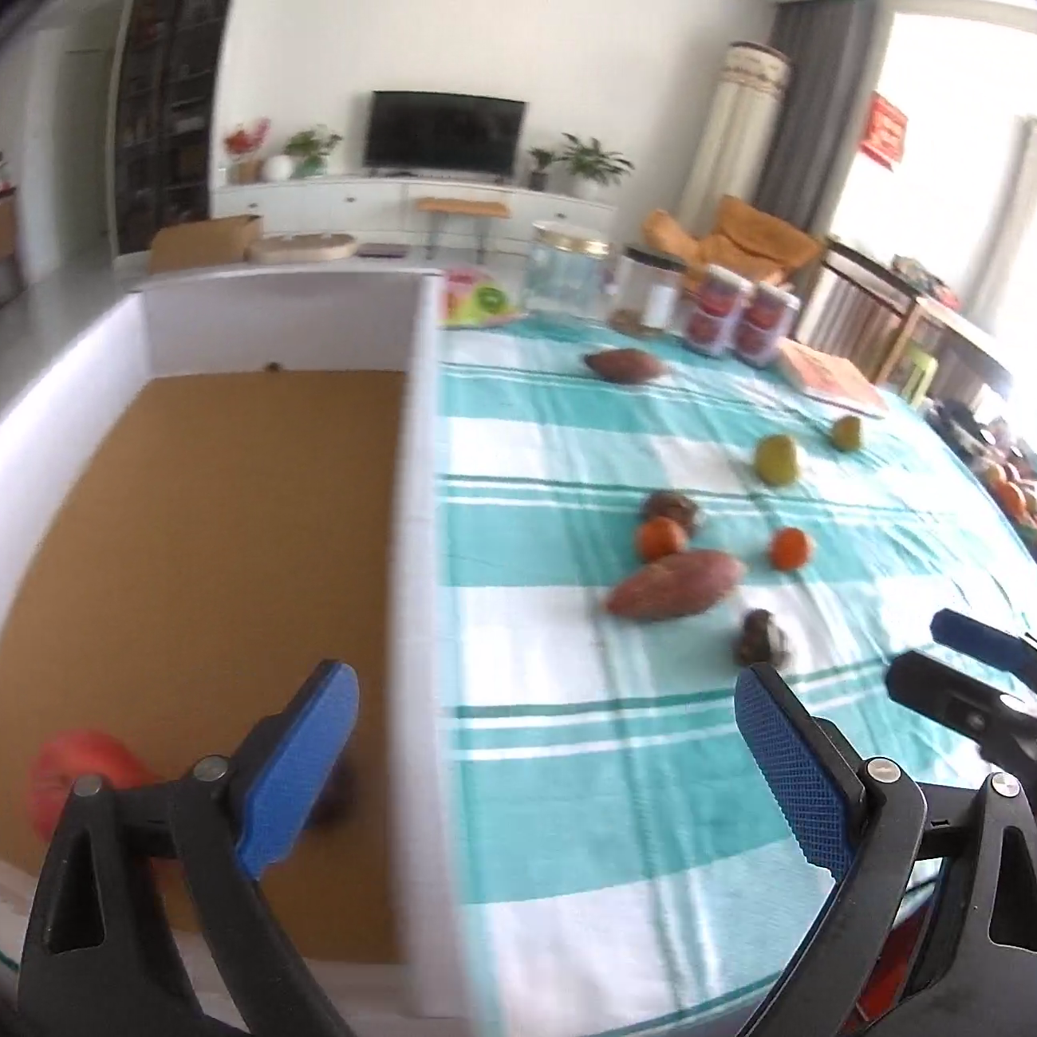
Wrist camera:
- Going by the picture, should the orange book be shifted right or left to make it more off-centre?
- Right.
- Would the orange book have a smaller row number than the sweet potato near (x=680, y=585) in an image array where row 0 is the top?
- Yes.
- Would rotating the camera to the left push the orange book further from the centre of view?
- Yes.
